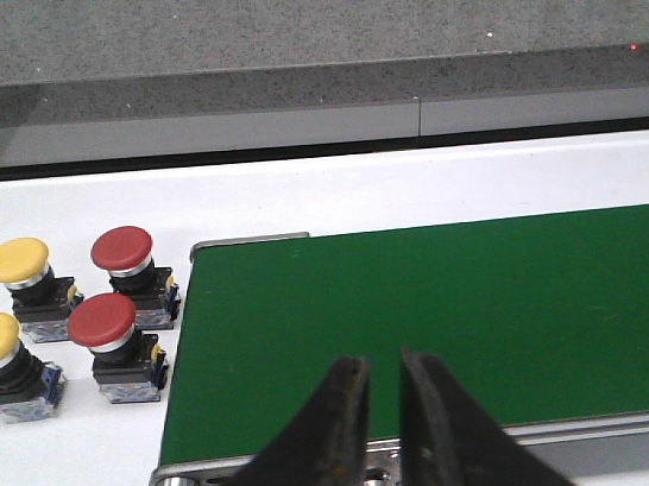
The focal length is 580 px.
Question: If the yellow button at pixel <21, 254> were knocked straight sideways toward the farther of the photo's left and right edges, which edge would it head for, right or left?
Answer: right

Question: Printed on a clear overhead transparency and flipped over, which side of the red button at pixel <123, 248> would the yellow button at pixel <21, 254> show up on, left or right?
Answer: right

